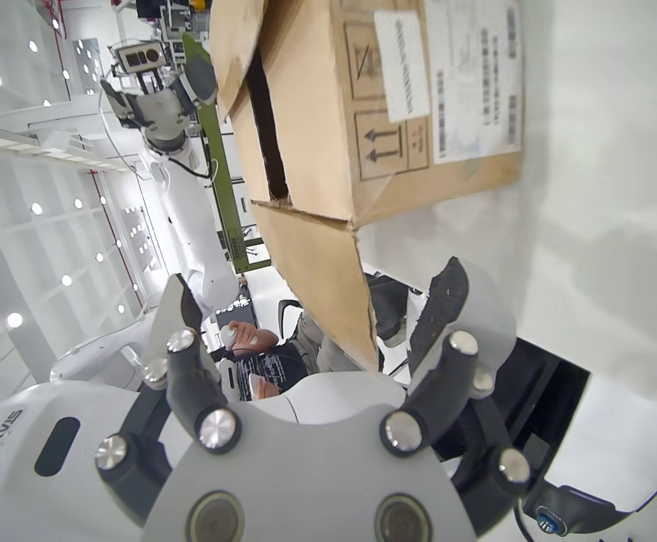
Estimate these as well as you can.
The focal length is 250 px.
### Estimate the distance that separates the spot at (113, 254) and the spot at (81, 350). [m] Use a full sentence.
The actual distance between the spot at (113, 254) and the spot at (81, 350) is close to 6.867 m.

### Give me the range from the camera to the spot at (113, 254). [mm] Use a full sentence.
In camera coordinates, the spot at (113, 254) has a depth of 5640 mm.

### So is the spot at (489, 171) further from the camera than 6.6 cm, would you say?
yes

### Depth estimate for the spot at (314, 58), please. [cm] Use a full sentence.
The spot at (314, 58) sits 11.6 cm from the camera.

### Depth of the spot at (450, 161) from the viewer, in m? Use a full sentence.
The camera is separated from the spot at (450, 161) by 0.148 m.

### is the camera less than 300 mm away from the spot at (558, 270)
yes

